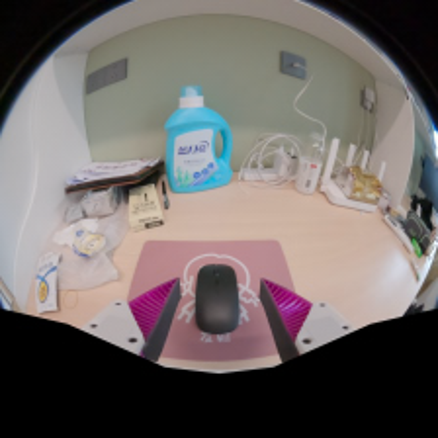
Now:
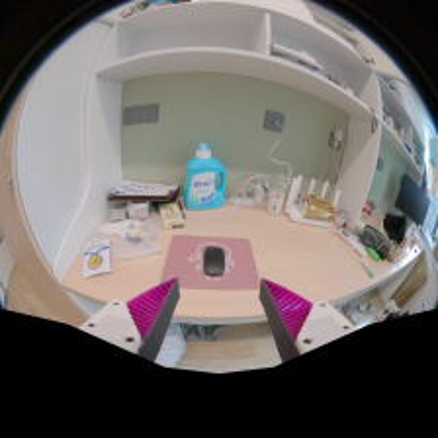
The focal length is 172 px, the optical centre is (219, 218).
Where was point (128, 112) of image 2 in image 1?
[91, 78]
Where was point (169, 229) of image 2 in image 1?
[139, 231]
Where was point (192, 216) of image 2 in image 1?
[180, 202]
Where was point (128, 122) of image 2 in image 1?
[91, 89]
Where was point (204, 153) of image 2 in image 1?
[192, 100]
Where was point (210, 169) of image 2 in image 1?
[203, 124]
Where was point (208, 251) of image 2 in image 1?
[205, 277]
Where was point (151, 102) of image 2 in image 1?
[119, 58]
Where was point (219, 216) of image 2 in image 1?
[225, 199]
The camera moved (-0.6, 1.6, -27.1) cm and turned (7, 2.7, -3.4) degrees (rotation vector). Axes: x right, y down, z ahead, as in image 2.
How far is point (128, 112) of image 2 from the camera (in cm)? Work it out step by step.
Same point in image 1: (91, 78)
Lens distortion: too large to triangulate
Depth by eye ≈ 57.8 cm
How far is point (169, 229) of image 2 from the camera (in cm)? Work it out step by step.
Same point in image 1: (139, 231)
Lens distortion: too large to triangulate
Depth by eye ≈ 59.3 cm
